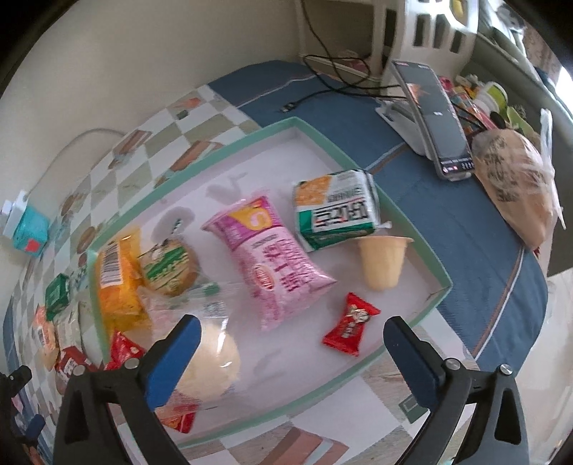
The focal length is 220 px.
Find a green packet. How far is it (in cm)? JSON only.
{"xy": [337, 205], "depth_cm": 16.1}
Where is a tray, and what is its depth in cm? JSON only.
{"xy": [287, 370], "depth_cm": 15.2}
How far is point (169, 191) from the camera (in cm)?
20.7
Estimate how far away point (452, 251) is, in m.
0.176
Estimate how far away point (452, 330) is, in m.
0.148
